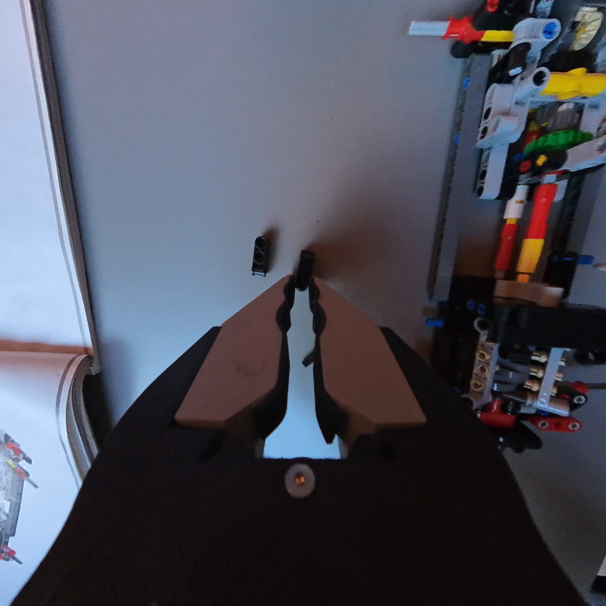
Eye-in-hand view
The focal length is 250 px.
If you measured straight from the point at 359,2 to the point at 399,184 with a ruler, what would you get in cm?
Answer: 8.6 centimetres
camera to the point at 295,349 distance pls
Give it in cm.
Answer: 16.5 centimetres
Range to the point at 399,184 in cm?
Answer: 14.1 centimetres
